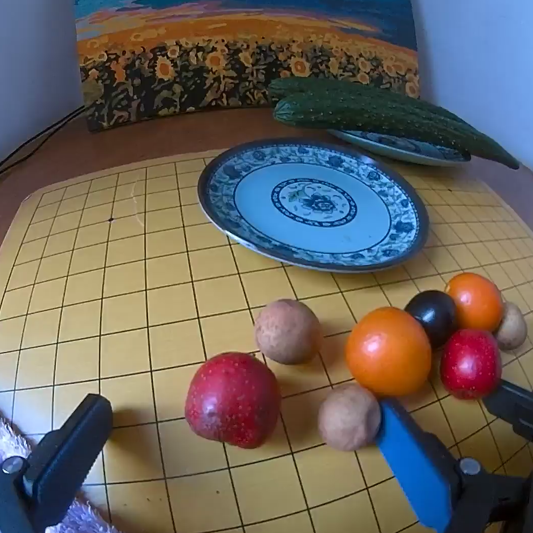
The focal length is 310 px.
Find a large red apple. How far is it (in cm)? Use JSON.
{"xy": [232, 406], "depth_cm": 8.8}
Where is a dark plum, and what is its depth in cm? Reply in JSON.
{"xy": [433, 317], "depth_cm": 11.2}
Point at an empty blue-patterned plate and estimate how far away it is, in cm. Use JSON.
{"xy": [312, 203], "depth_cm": 18.7}
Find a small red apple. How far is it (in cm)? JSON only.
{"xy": [470, 363], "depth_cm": 9.5}
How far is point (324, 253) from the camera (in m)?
0.158
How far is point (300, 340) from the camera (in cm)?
10.9
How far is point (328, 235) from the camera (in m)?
0.167
